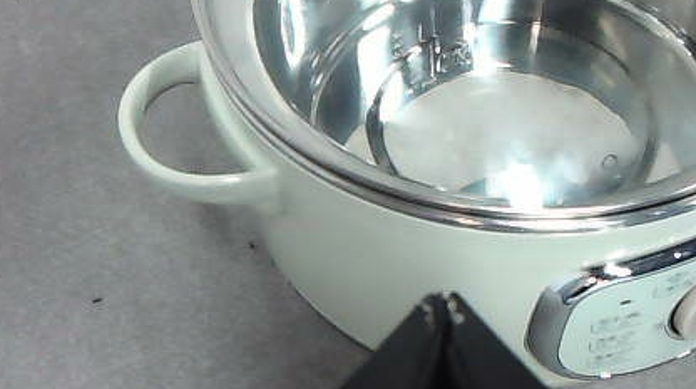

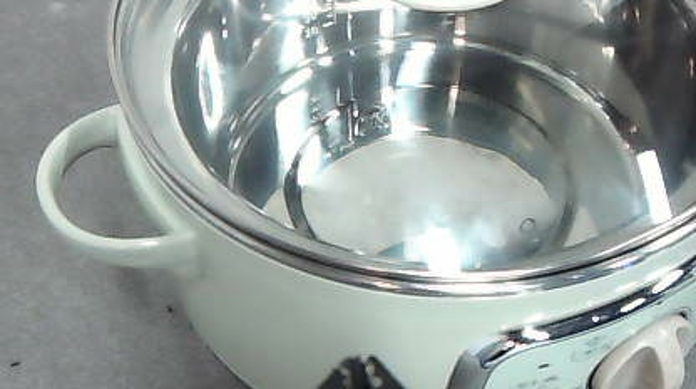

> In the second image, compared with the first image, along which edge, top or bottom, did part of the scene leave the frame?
bottom
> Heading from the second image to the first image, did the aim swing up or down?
down
